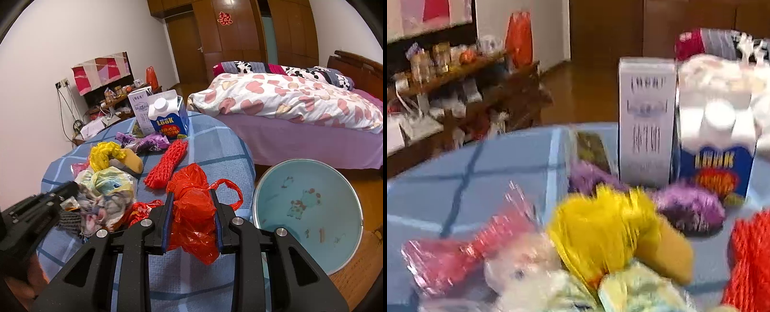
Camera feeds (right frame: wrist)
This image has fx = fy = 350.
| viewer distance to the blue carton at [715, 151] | 306 mm. |
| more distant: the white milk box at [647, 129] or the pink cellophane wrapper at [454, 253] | The white milk box. |
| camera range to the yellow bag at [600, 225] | 197 mm. |
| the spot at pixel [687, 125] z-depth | 307 mm. |
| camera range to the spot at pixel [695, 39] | 1574 mm. |
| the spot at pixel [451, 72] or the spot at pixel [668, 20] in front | The spot at pixel [451, 72]. |
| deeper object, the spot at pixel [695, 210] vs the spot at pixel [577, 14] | The spot at pixel [577, 14]. |
